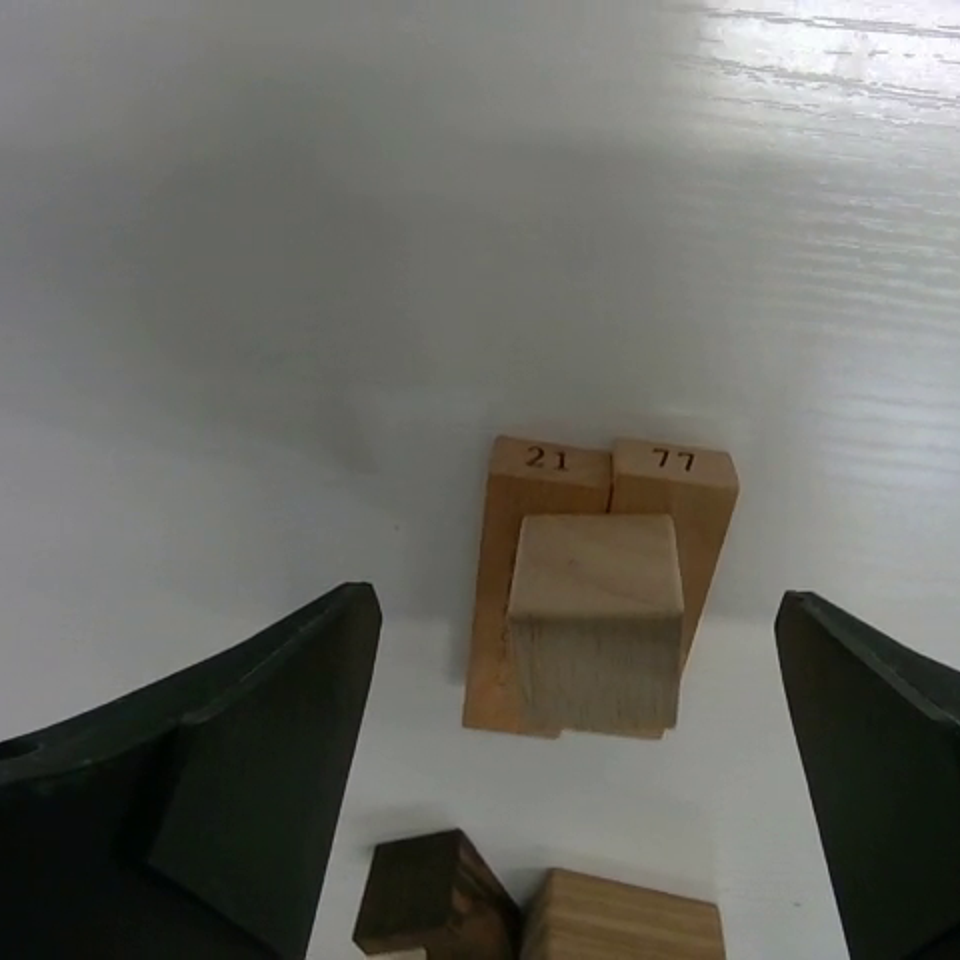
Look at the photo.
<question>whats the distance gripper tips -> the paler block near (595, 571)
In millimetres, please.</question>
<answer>12</answer>
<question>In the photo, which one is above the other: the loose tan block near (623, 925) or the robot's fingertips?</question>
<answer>the robot's fingertips</answer>
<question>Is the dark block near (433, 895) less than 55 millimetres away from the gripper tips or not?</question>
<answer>no</answer>
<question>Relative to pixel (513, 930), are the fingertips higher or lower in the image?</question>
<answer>higher</answer>
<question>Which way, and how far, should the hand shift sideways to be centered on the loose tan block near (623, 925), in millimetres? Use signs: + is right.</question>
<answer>14</answer>
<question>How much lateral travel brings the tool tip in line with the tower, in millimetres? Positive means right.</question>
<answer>4</answer>
